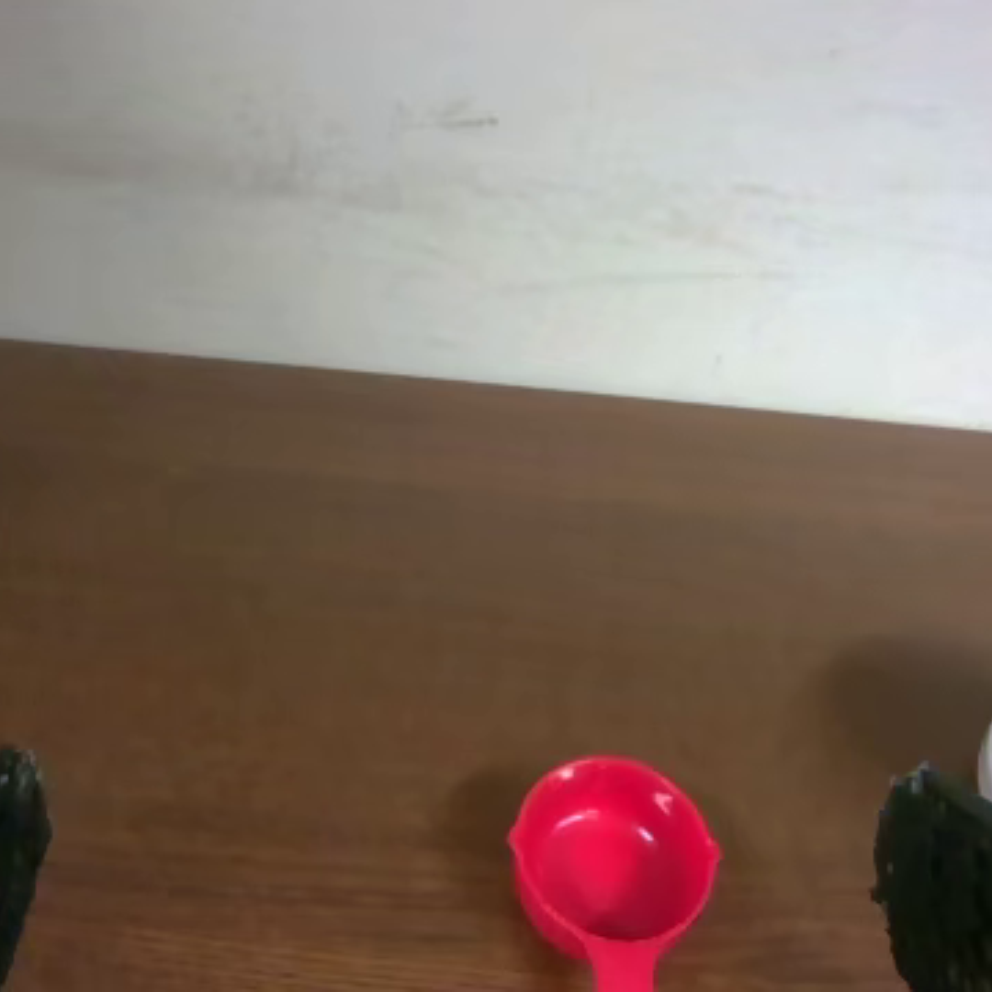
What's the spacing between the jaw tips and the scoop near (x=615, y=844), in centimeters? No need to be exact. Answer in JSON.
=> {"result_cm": 22}
